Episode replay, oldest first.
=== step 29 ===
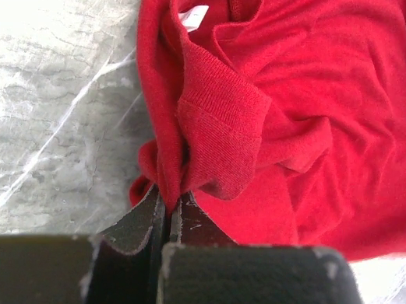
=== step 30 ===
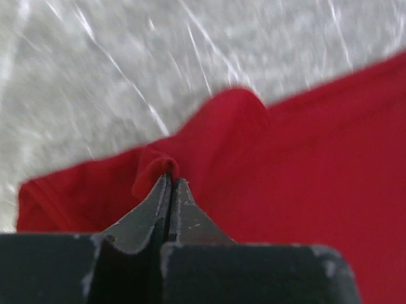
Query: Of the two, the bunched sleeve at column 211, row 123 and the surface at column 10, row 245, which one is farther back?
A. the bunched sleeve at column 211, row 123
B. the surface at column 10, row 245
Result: A
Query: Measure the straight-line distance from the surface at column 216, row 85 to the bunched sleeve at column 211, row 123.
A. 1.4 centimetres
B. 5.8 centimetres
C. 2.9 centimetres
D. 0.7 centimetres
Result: B
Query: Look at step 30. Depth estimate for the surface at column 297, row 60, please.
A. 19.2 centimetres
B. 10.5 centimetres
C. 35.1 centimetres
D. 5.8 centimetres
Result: C
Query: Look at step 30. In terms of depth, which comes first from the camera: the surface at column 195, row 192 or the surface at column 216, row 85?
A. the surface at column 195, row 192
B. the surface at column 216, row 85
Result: A
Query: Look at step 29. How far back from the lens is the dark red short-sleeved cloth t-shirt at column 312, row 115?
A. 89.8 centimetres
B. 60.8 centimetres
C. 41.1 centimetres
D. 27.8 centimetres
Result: D
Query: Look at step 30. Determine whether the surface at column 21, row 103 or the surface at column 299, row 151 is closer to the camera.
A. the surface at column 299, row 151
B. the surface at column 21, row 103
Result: B
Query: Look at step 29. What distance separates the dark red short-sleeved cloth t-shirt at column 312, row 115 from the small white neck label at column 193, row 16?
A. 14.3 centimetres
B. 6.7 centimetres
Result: A
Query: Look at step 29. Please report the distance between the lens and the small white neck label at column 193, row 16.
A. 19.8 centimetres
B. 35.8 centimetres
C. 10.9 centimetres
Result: A
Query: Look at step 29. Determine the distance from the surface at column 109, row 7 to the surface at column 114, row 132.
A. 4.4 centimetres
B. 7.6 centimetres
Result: B
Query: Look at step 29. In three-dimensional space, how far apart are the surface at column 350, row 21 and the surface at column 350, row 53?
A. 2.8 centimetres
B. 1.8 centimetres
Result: A
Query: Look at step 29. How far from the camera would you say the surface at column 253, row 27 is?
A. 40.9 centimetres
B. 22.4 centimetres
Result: B
